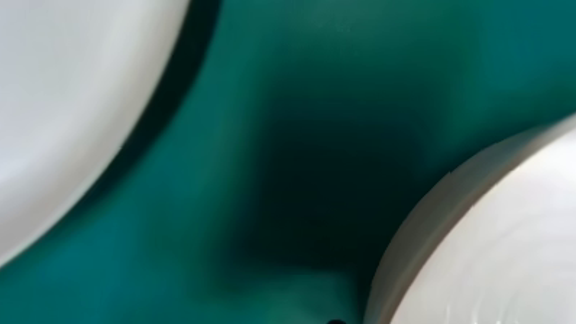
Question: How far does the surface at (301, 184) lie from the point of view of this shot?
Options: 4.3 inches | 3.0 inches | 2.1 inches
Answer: 4.3 inches

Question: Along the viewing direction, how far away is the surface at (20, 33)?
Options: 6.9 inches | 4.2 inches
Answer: 4.2 inches

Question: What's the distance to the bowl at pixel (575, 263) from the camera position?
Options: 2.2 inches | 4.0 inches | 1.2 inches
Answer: 4.0 inches

